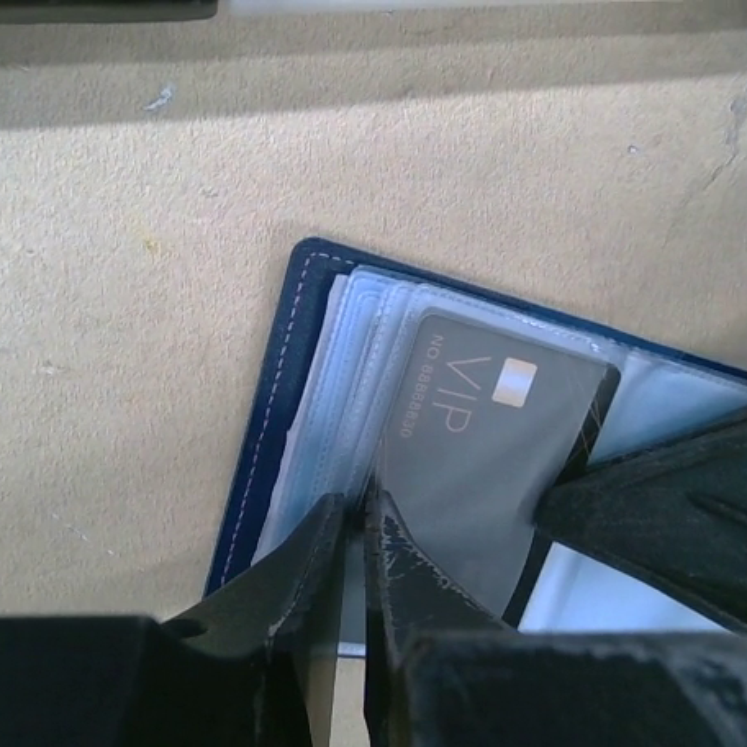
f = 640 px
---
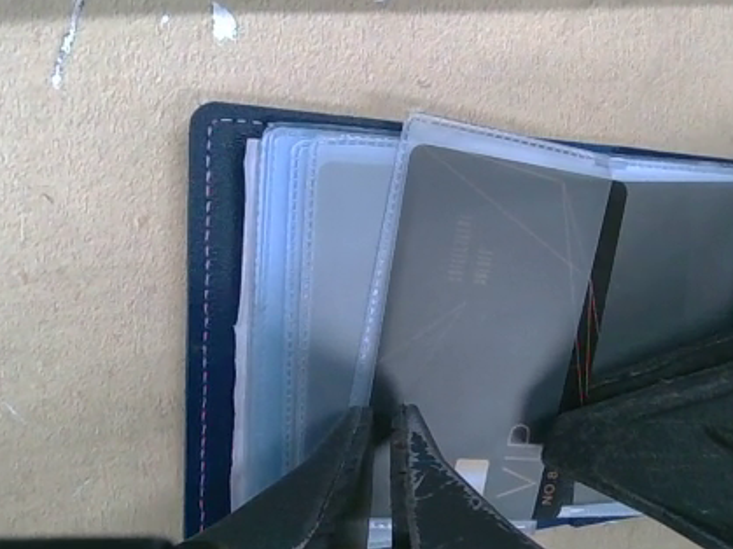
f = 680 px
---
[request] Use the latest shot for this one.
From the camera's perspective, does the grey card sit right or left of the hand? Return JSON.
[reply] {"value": "right"}
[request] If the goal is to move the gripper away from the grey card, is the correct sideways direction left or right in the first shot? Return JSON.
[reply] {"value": "left"}
